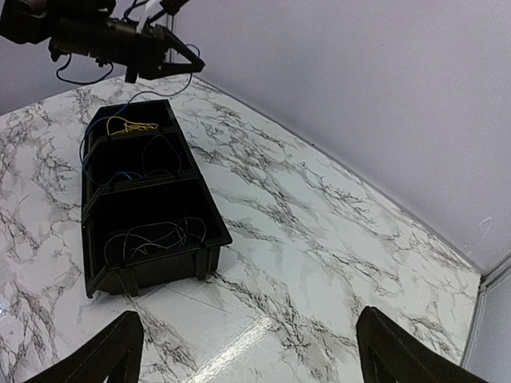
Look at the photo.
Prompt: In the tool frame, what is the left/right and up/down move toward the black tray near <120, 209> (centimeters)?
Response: Left: 17.3 centimeters, then down: 8.7 centimeters.

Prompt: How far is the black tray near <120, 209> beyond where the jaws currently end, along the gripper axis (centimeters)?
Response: ~23.6 centimeters.

